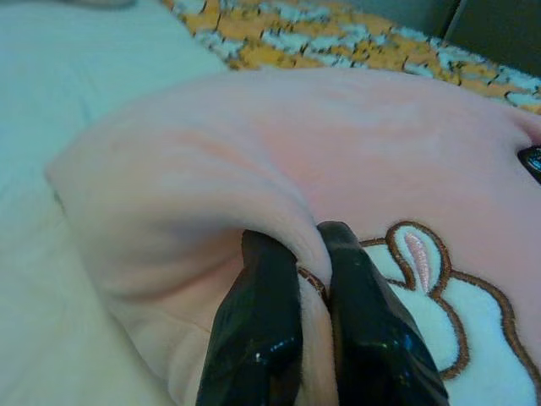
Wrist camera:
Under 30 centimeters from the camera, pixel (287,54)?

Nope.

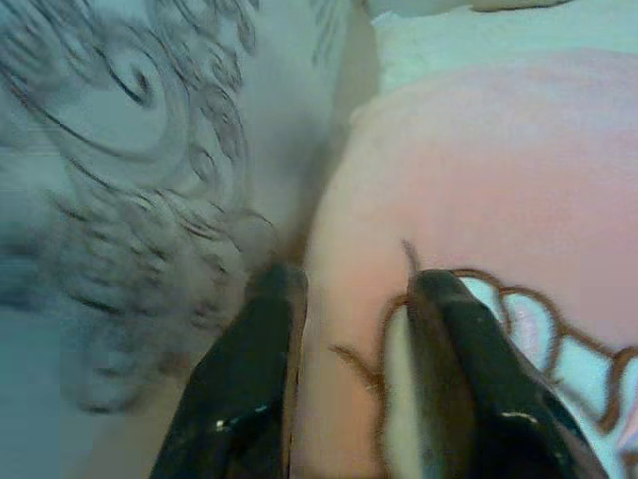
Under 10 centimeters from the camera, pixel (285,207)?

Nope.

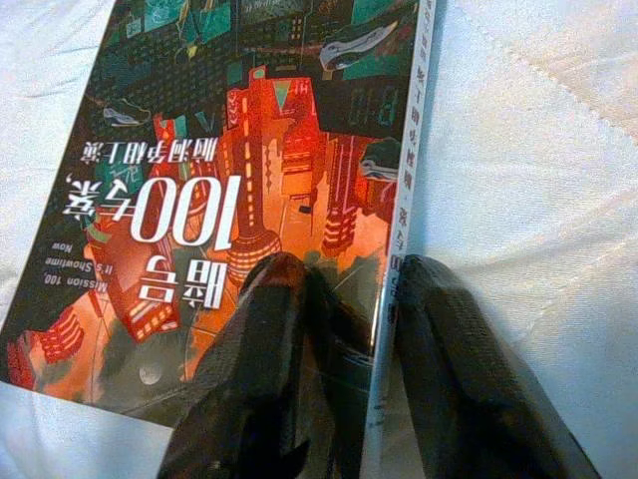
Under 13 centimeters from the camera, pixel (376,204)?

Yep.

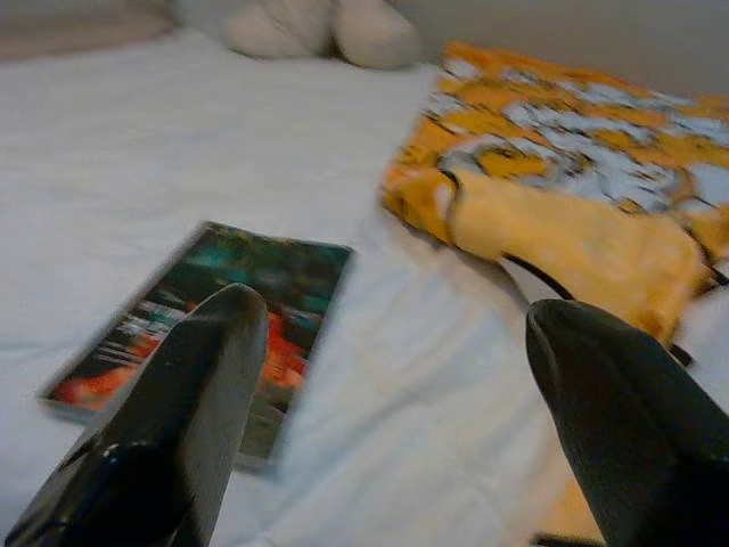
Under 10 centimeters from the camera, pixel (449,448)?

Nope.

